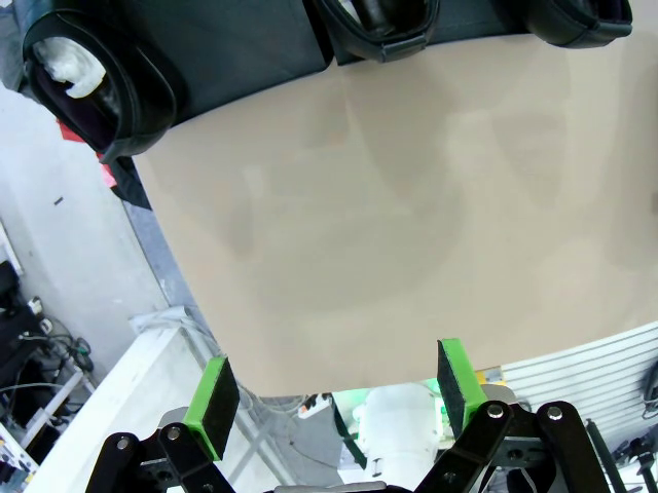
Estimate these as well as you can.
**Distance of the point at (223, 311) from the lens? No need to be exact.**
46 centimetres

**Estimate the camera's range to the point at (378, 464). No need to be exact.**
51 centimetres

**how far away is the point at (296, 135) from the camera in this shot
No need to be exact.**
35 centimetres

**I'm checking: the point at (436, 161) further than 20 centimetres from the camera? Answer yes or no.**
yes

